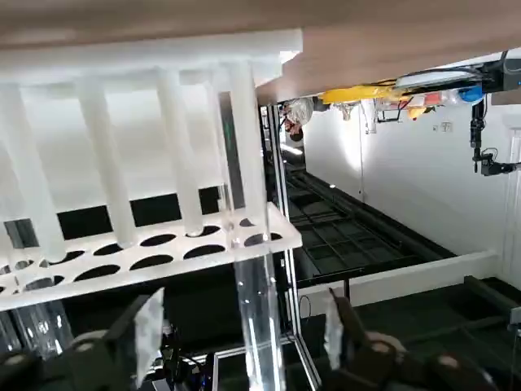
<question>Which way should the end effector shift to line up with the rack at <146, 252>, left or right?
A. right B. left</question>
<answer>B</answer>
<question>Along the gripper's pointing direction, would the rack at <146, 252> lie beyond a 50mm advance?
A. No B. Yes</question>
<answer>A</answer>
